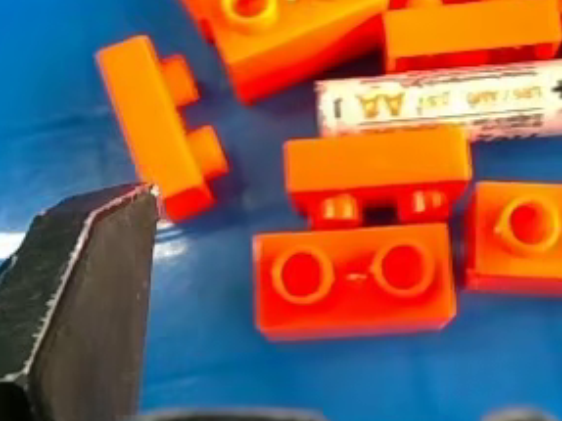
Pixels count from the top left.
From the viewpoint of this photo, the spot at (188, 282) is 14 cm away.
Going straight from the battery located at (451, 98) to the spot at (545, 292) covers 4 cm.
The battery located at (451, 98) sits 13 cm from the camera.
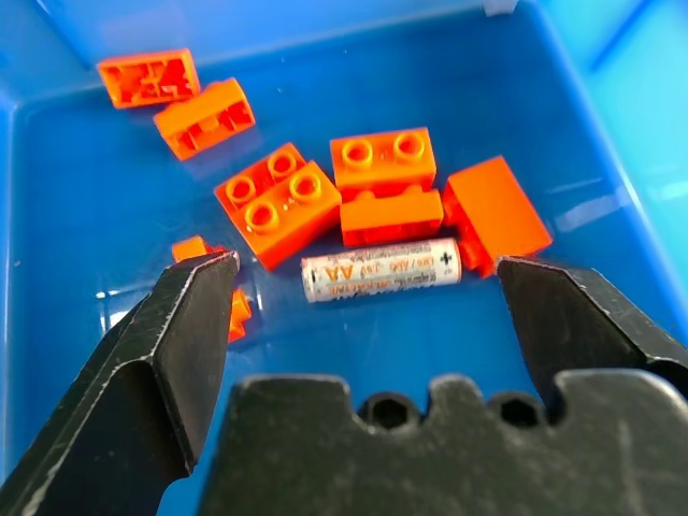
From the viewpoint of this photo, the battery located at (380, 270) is 13 cm away.
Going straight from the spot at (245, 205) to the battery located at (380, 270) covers 5 cm.
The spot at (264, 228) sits 12 cm from the camera.
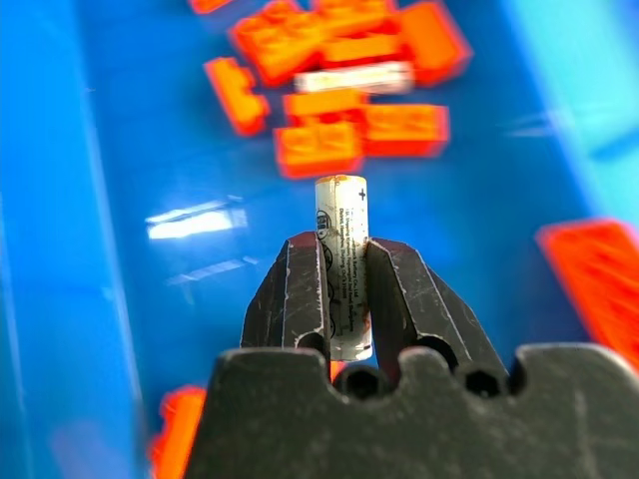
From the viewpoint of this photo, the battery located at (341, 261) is 11 cm away.
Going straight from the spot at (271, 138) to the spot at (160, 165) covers 5 cm.
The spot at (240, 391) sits 6 cm from the camera.
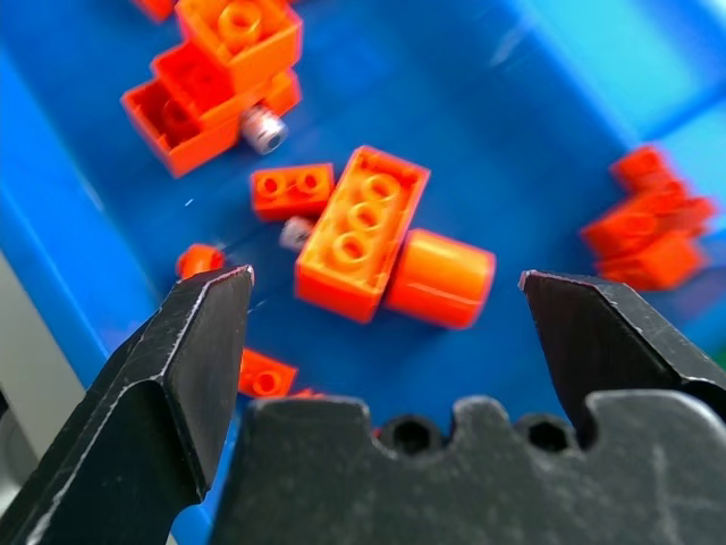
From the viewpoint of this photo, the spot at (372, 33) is 20 cm away.
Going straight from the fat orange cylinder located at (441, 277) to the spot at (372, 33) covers 12 cm.
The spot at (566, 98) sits 20 cm from the camera.
